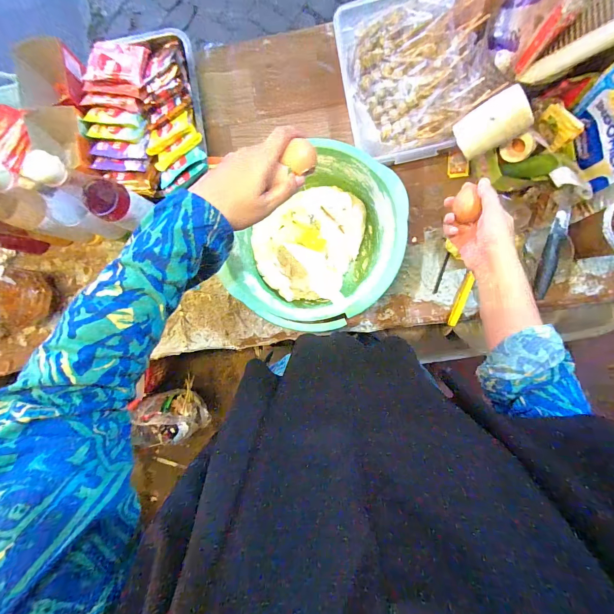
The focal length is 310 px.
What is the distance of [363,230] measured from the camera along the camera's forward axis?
55.7 centimetres

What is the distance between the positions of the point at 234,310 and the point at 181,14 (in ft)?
5.22

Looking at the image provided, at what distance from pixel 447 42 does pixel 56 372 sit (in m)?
0.69

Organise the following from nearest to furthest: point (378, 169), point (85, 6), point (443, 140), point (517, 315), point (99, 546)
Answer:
1. point (99, 546)
2. point (517, 315)
3. point (378, 169)
4. point (443, 140)
5. point (85, 6)

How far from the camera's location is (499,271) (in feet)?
1.21

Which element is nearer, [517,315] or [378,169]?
[517,315]

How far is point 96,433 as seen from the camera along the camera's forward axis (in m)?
0.24

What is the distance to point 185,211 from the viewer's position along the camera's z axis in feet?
0.89

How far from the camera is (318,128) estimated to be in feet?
1.94

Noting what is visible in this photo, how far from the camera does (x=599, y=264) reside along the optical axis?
0.55m

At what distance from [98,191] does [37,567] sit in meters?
0.46

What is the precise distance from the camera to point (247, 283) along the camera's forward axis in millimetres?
520

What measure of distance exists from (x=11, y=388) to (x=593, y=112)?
72.5 cm

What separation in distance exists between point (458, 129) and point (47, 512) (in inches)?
23.75

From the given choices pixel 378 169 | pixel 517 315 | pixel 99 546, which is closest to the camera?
pixel 99 546

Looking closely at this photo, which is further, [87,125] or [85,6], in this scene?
[85,6]

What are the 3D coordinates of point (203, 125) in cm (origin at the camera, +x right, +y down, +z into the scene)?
(-19.6, -34.4, 58.7)

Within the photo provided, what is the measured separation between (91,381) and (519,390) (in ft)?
1.35

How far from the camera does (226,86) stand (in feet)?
1.98

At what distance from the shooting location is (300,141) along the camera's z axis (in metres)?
0.31

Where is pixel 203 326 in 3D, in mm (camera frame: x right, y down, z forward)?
(-209, 39, 625)

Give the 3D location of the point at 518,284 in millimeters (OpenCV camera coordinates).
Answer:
(245, -26, 359)
